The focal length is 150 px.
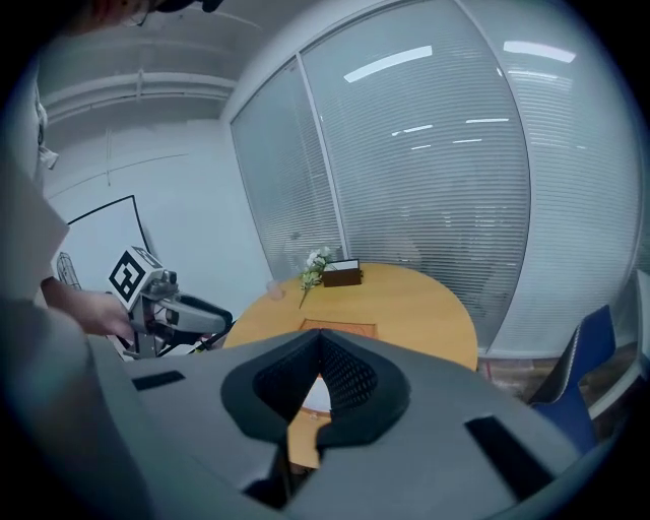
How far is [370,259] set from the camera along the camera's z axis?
1038 mm

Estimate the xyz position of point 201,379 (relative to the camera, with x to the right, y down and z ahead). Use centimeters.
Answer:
(-4.7, 4.6, 4.0)

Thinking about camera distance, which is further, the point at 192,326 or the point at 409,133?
the point at 409,133

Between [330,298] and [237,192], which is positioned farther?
[237,192]

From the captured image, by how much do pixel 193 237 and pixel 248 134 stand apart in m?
1.178

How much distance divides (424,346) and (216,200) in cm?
205.1

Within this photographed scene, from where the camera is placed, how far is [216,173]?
4.642 ft

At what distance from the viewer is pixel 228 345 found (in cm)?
54.0

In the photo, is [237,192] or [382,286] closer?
[382,286]

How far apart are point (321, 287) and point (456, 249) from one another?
2.586 ft

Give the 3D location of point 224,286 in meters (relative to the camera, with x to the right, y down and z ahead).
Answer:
(-1.127, 0.332, 1.561)

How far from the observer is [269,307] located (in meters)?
0.764

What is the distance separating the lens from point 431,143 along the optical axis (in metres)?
0.558

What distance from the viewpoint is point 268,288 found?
2.617 feet

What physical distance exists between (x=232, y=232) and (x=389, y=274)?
1.660 meters

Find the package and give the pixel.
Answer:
[314, 397]

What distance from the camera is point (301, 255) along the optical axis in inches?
55.71

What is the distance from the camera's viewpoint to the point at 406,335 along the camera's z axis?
441 millimetres
